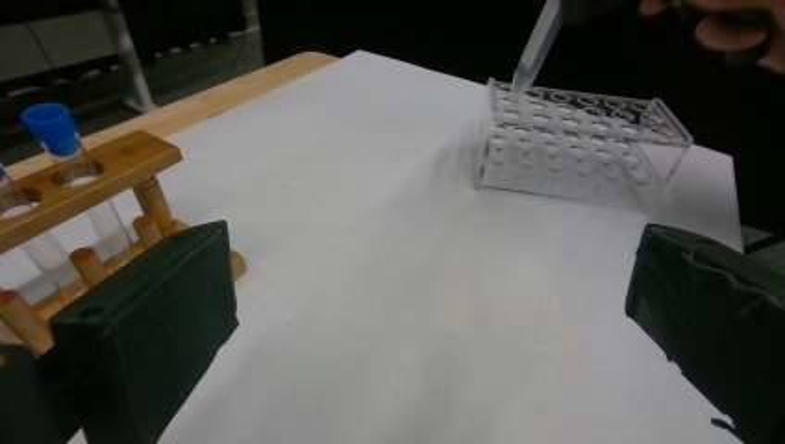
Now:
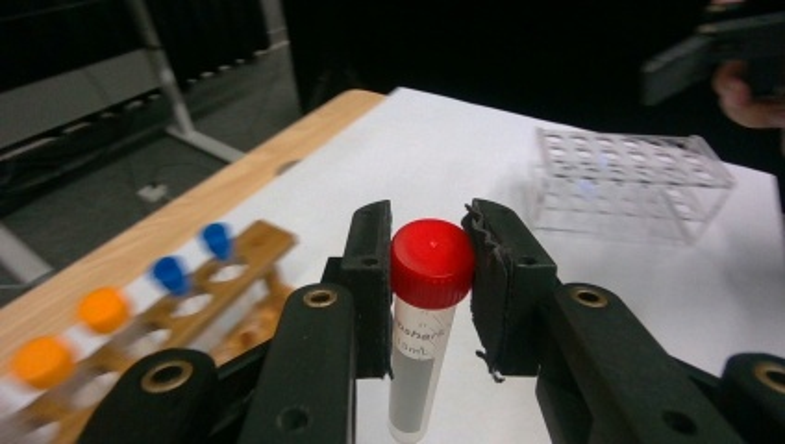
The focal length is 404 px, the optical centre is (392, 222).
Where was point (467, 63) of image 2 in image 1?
[440, 50]
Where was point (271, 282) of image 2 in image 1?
[148, 203]
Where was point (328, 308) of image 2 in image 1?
on the gripper
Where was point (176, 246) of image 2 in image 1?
hidden
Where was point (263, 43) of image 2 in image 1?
[241, 25]
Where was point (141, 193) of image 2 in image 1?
hidden
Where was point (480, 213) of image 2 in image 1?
on the gripper
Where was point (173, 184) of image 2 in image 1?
hidden
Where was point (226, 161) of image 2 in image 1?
hidden
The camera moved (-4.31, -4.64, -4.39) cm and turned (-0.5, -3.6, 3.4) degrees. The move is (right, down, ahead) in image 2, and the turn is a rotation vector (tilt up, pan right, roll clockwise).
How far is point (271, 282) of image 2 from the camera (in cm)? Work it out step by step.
In image 1: (148, 203)
Lens distortion: small
Corrected for the turn = (148, 203) rotated by (0.5, 3.6, -3.4) degrees = (181, 213)
Parallax in x = 181 - 271 = -90 px
Pixels from centre = 181 - 392 = -211 px
Depth = (focal length · move right - pixels from centre · move ahead) / parallax = (404 · (-4.31) - (-211) · (-4.39)) / (-90) = (-1741.24 - 926.29) / (-90) = -2667.53 / (-90) = 29.6 cm
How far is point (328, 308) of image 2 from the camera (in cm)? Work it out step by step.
In image 1: it moves with the camera, so can't triangulate
Depth ≈ 6.7 cm
